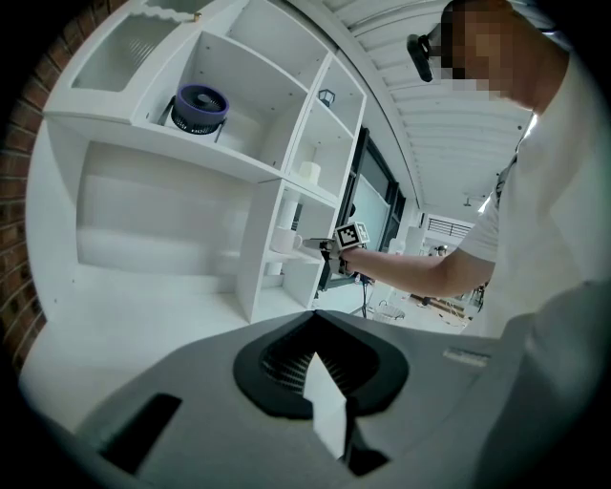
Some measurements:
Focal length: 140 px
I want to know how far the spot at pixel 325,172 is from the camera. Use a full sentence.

From the viewpoint of this photo, the spot at pixel 325,172 is 65.0 cm away.

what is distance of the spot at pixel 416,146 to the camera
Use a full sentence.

The spot at pixel 416,146 has a depth from the camera of 177.8 cm.

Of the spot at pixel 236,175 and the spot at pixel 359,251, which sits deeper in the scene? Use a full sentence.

Of the spot at pixel 236,175 and the spot at pixel 359,251, the camera is farther from the spot at pixel 236,175.

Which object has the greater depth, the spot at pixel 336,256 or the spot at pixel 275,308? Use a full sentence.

Between the spot at pixel 336,256 and the spot at pixel 275,308, the greater distance from the camera belongs to the spot at pixel 275,308.

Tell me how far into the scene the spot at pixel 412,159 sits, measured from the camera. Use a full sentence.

Relative to the camera, the spot at pixel 412,159 sits at a depth of 207.9 cm.

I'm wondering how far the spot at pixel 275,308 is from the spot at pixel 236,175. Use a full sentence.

The direct distance between the spot at pixel 236,175 and the spot at pixel 275,308 works out to 57.1 cm.

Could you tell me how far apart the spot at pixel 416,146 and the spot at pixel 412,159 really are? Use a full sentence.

The 3D distance between the spot at pixel 416,146 and the spot at pixel 412,159 comes to 33.1 cm.

